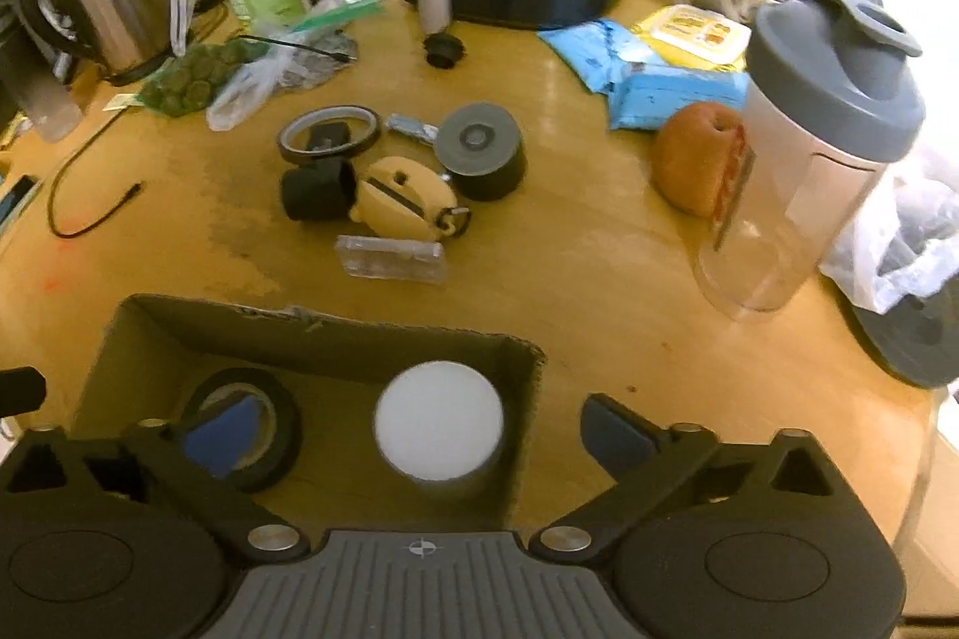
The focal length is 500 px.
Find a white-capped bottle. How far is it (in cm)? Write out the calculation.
Pixel: (438, 420)
Opposite edges: (383, 390), (499, 459)
Size in the image = √((499 - 383)² + (459 - 390)²) = 135 px
Actual size ≈ 5.6 cm
Depth = focal length × actual size / size in the image = 500 × 5.6 / 135 = 20.7 cm
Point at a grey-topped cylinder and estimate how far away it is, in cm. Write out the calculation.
Pixel: (485, 148)
Opposite edges: (456, 109), (511, 192)
Size in the image = √((511 - 456)² + (192 - 109)²) = 100 px
Actual size ≈ 6.8 cm
Depth = focal length × actual size / size in the image = 500 × 6.8 / 100 = 34.0 cm
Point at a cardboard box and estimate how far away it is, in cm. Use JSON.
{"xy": [322, 330], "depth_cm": 23.1}
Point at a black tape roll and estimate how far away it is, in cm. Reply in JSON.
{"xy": [289, 430], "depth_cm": 25.1}
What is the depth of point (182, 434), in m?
0.088
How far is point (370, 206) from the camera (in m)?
0.316
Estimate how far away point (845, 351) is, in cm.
23.0
